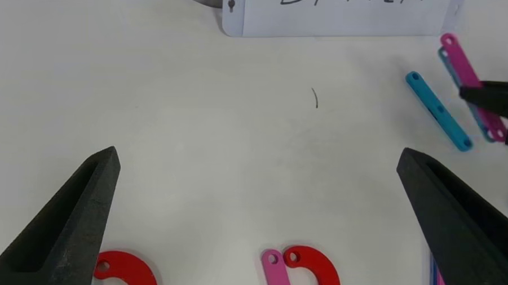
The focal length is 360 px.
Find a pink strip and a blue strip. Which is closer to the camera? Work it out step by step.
Pink strip: at (273, 263), depth: about 31.8 cm
Blue strip: at (453, 130), depth: about 43.0 cm
Depths: 31.8 < 43.0
Closer: pink strip
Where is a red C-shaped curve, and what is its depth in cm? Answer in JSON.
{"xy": [300, 255], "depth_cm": 32.6}
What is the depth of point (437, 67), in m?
0.481
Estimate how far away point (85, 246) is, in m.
0.092
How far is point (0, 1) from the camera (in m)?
0.366
